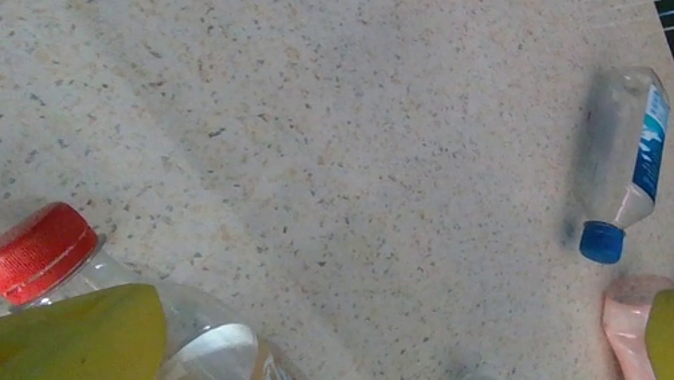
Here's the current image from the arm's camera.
- Between saying the blue-capped bottle located at (623, 157) is on the photo's right and saying it is on the photo's left, which is accurate, the second or the first?
- the first
- If you faced the camera, which of your ears, left or right, would be farther from the pink bottle located at (630, 340)?
- right
- In the camera image, which side of the blue-capped bottle located at (623, 157), right or left, is the one farther from the gripper?
- right
